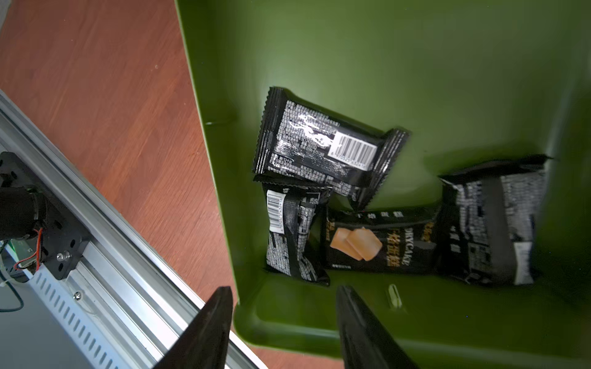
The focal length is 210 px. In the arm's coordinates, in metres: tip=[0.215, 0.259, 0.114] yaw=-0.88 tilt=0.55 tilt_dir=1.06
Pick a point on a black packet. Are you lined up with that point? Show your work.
Black packet: pixel (300, 133)
Where the gripper would land: (302, 265)
Offset right in the image ≈ 0.001 m
Offset up in the image ≈ 0.081 m
Image right, in the arm's axes = (cos(yaw), sin(yaw)) = (cos(-0.88), sin(-0.88)) = (0.637, -0.771)
Image up, in the arm's axes = (-sin(yaw), cos(yaw)) = (0.771, 0.637)
Move = offset right × image right + offset up × image up = 0.001 × (0.637, -0.771) + 0.081 × (0.771, 0.637) = (0.063, 0.051) m
Target = tip + move = (0.215, 0.259) + (0.063, 0.051) = (0.278, 0.310) m
Distance to move = √(0.063² + 0.051²) = 0.081 m
Lined up (within 0.02 m)? 0.081 ≥ 0.02, so no
